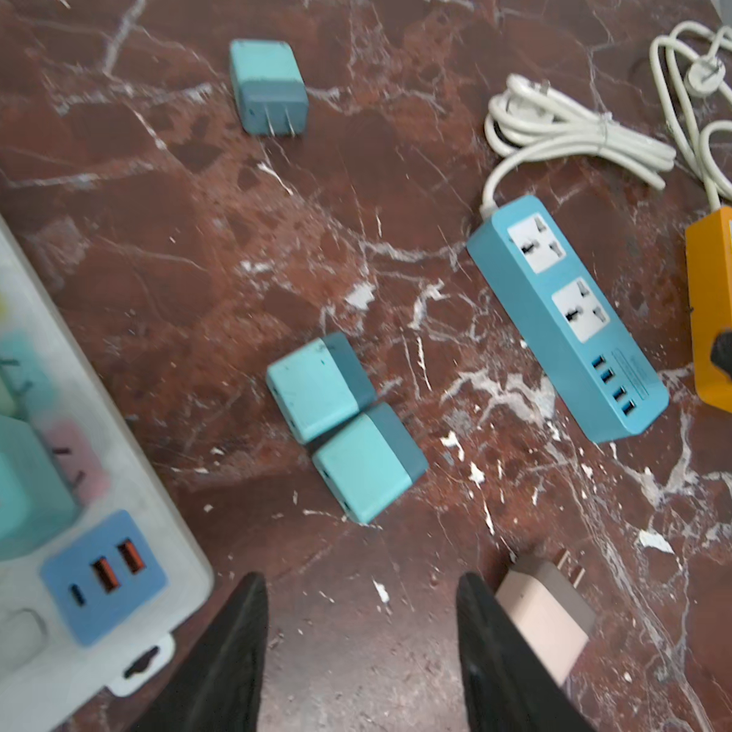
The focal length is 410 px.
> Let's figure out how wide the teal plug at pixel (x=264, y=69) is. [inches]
1.7 in
